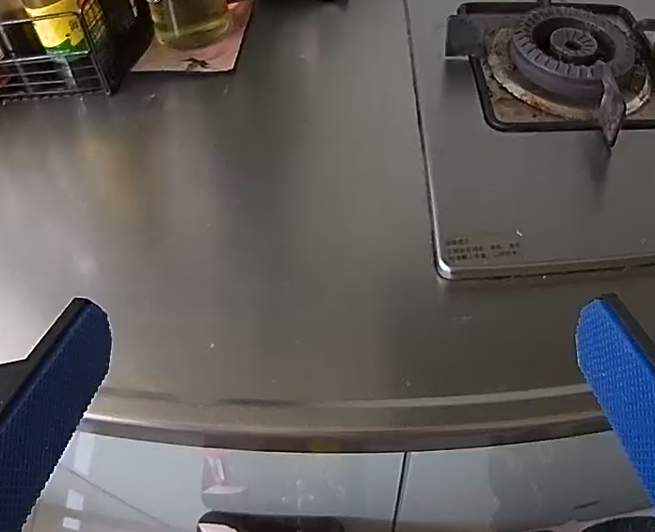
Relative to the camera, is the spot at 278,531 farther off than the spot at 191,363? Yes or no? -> Yes.
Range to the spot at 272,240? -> 398 millimetres.
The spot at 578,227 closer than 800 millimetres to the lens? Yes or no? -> Yes.
